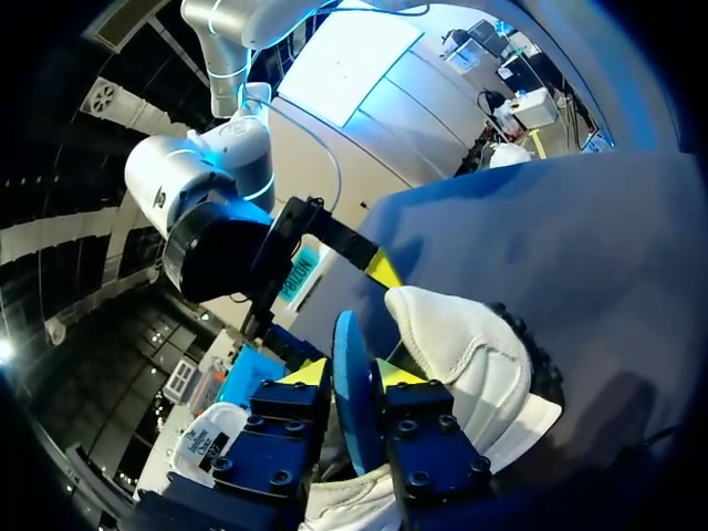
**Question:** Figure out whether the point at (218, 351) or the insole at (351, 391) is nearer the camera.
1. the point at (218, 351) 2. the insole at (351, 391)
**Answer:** 2.

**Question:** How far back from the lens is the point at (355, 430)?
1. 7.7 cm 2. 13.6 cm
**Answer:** 1.

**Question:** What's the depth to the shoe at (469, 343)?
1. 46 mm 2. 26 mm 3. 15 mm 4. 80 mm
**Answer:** 4.

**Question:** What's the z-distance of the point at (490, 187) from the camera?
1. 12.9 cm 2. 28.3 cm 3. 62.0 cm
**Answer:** 2.

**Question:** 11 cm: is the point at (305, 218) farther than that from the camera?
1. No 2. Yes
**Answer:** 2.

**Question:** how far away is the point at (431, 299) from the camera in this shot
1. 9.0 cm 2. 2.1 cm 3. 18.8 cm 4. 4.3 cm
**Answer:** 1.

